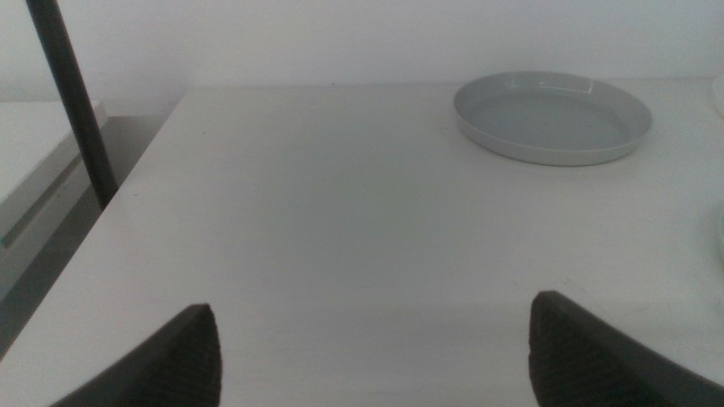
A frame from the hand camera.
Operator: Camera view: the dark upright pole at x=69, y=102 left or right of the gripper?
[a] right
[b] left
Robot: b
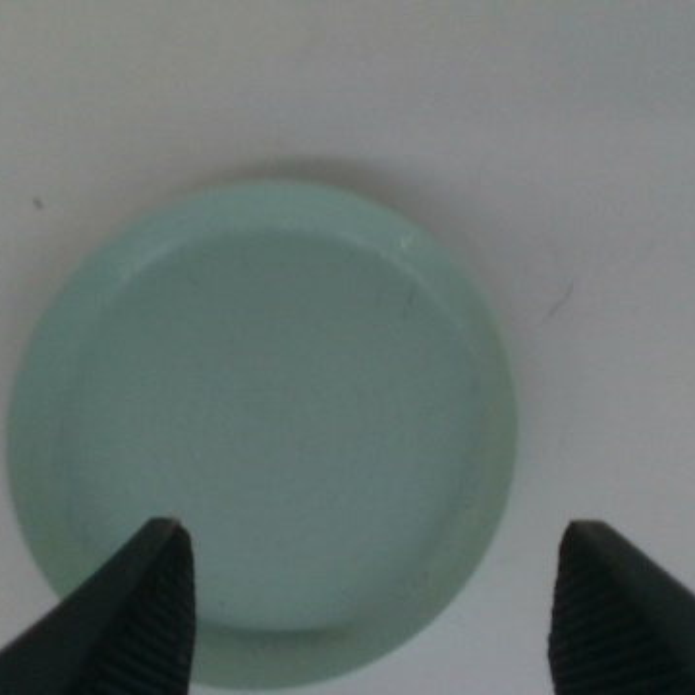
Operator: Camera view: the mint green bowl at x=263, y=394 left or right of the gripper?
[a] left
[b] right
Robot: a
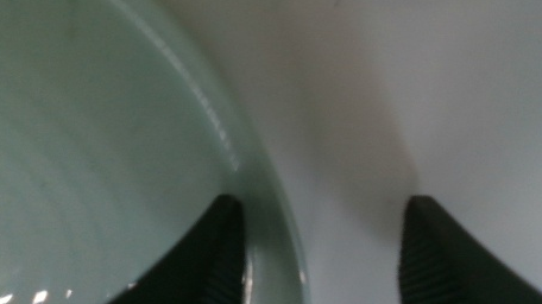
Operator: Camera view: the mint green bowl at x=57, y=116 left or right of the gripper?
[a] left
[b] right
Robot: a
